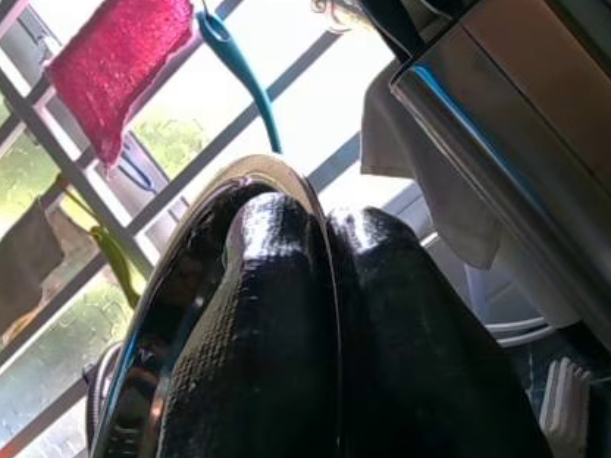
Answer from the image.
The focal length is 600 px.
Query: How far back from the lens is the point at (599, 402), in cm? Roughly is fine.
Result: ~35 centimetres.
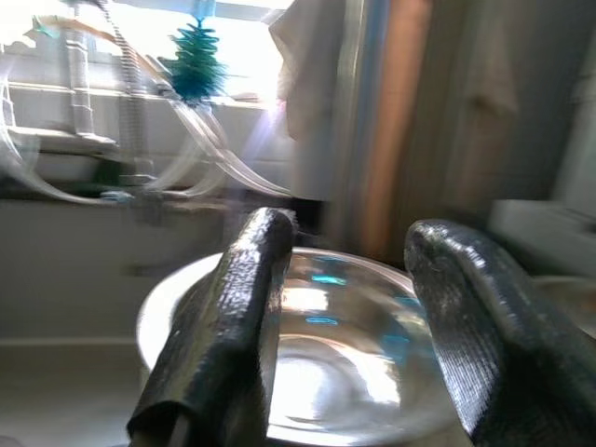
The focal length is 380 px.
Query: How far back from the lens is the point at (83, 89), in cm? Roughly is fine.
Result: ~47 centimetres.
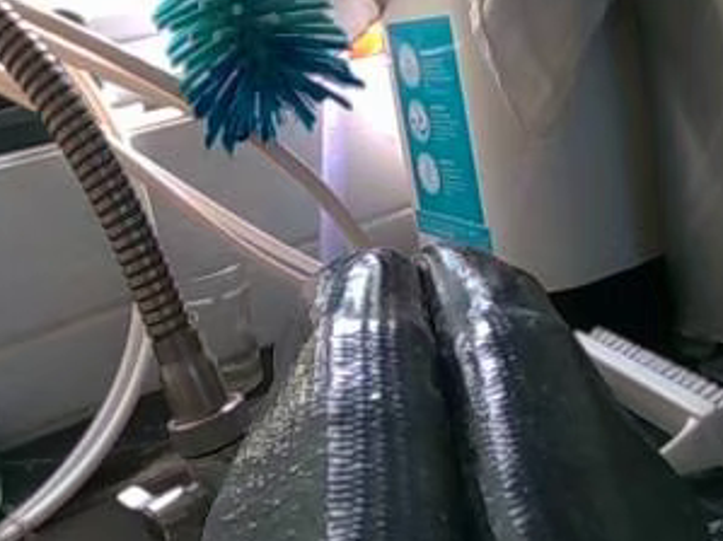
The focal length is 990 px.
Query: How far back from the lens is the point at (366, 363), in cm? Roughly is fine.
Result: ~7 centimetres.
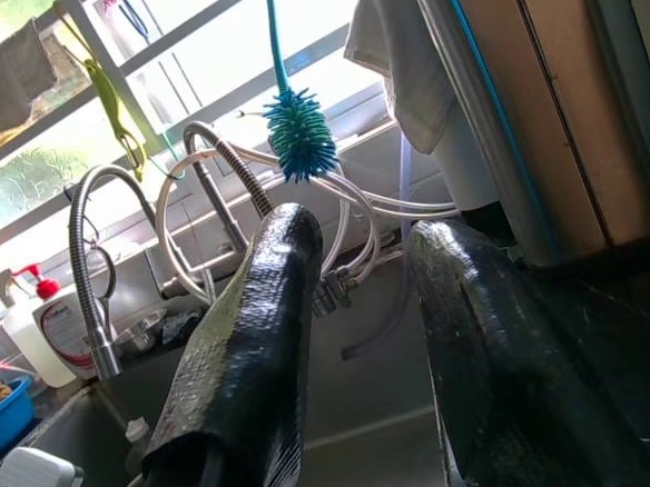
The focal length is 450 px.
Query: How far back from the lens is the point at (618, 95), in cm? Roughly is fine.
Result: ~25 centimetres.
